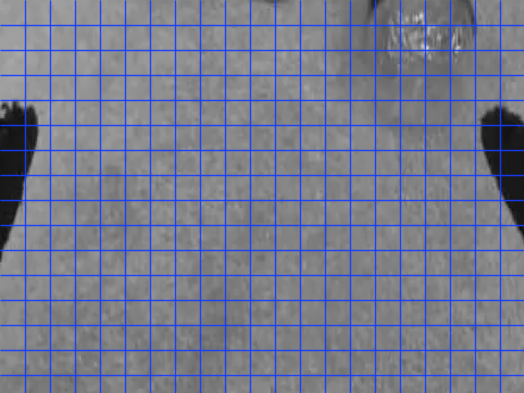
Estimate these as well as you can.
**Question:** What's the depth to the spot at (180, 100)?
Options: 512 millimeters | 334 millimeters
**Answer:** 334 millimeters

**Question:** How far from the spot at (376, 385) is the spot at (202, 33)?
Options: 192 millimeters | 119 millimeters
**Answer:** 192 millimeters

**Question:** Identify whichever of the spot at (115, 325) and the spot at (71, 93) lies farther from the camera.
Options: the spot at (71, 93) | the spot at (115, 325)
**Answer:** the spot at (71, 93)

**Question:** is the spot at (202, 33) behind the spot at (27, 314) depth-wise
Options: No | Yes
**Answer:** Yes

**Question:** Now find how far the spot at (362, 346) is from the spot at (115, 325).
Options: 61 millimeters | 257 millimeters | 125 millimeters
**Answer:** 125 millimeters

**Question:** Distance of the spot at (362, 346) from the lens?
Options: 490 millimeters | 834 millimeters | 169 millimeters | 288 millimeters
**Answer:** 288 millimeters

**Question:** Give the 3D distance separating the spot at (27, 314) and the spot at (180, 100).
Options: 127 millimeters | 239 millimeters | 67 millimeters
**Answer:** 127 millimeters

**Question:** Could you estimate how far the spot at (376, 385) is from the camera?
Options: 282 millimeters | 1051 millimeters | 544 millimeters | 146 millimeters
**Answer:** 282 millimeters

